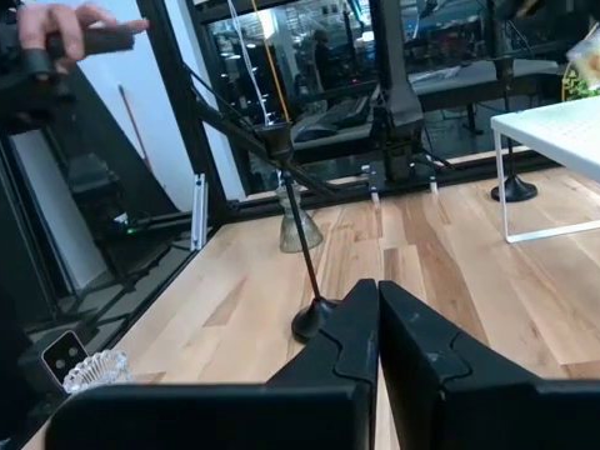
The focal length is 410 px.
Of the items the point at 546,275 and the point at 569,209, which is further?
the point at 569,209

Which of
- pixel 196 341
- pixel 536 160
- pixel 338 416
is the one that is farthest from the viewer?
pixel 536 160

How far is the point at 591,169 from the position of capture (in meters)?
0.24

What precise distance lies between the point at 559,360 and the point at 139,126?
284.8 centimetres

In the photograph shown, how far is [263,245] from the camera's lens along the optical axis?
672mm

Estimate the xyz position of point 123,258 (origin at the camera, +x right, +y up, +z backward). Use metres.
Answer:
(-0.323, -0.061, -0.782)

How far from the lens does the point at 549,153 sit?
29.8 cm

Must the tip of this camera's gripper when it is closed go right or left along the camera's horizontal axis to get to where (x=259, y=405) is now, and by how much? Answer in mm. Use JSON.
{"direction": "left", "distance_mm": 26}

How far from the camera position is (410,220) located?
618mm

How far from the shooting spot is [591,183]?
0.57 metres

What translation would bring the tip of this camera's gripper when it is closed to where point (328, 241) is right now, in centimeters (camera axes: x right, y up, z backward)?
(2.2, -0.7, -51.3)

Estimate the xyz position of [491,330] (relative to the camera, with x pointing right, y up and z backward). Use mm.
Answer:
(172, -94, -344)

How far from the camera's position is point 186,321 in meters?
0.51

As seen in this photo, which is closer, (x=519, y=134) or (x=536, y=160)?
(x=519, y=134)

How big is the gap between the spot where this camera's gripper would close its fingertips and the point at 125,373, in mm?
254

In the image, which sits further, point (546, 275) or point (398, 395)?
point (546, 275)

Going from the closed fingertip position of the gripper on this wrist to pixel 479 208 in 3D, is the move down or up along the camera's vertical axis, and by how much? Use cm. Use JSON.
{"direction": "up", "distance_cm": 4.5}

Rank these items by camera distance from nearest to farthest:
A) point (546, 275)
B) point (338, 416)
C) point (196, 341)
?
point (338, 416)
point (546, 275)
point (196, 341)

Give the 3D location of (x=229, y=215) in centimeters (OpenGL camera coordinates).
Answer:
(-13.6, 1.8, -81.6)

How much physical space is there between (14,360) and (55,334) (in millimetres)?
43

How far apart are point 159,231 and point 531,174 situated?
0.68m

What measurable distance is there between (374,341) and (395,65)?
654 mm

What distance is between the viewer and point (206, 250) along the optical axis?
72.3cm

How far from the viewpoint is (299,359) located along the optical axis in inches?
2.53

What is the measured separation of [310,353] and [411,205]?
2.088 feet

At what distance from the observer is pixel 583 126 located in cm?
31.4

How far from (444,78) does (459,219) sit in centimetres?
67.1
